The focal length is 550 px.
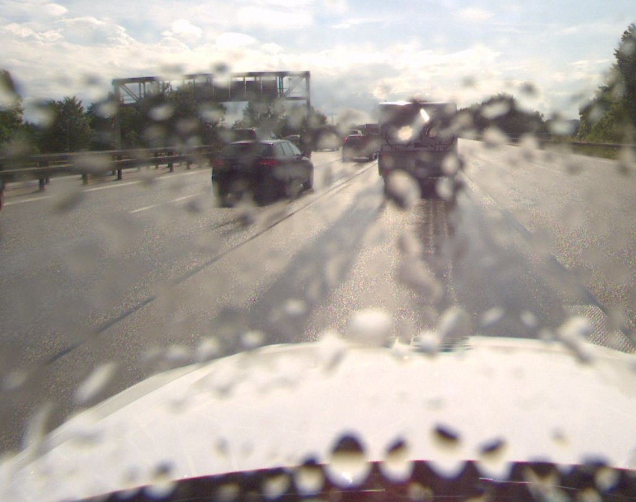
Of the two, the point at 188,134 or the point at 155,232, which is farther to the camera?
the point at 188,134

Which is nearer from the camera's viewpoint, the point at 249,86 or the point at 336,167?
the point at 336,167

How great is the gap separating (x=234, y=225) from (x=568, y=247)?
5.38 meters

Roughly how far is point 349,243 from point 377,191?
6.73m

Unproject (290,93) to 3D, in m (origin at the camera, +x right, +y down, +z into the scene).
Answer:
(-2.80, -15.92, 55.98)

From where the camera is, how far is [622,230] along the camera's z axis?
760cm

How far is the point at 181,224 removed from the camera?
10.0 m

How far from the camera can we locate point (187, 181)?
61.9ft

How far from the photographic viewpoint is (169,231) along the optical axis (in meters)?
9.30

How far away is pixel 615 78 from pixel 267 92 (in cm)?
3482

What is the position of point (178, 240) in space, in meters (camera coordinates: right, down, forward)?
(-2.00, -0.22, 8.83)

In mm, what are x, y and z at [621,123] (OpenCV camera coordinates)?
(21492, -8578, 35225)

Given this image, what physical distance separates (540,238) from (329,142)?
40.7m

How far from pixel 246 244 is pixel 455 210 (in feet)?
25.2

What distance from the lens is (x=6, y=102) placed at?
52.4 metres

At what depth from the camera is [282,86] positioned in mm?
56624

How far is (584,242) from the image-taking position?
7.11 metres

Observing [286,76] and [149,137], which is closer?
[286,76]

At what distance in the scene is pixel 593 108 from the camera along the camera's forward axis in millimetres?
50745

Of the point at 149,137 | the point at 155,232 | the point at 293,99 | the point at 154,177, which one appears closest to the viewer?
the point at 155,232

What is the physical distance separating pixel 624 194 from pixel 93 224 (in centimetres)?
1089

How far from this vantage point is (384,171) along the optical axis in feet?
46.6

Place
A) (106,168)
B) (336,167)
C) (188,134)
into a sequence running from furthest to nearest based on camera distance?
(188,134)
(336,167)
(106,168)
